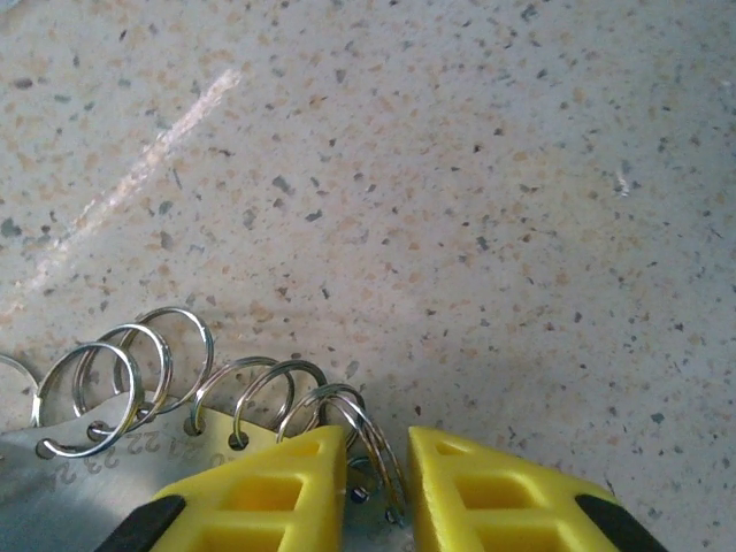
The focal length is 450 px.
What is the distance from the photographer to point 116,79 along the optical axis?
101 mm

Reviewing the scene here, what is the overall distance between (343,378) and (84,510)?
61 millimetres

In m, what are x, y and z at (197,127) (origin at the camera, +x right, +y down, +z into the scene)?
(-0.040, -0.036, 0.104)

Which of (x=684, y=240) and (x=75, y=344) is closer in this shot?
(x=75, y=344)

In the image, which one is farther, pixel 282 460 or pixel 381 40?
pixel 381 40

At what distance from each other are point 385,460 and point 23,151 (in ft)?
0.350

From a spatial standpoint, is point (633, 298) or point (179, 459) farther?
point (633, 298)

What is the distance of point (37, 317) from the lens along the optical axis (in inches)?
3.73

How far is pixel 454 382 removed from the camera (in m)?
0.116

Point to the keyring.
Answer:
(58, 493)

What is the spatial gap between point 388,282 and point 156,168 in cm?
6.0

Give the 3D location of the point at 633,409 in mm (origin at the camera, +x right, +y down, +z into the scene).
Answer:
(76, 37, 128)

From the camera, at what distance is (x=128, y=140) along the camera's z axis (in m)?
0.101

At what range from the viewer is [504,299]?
0.120 metres

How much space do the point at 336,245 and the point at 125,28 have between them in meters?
0.069

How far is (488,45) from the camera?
123mm

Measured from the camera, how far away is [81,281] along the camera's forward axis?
0.318 ft

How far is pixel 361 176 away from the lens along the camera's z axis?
0.370ft
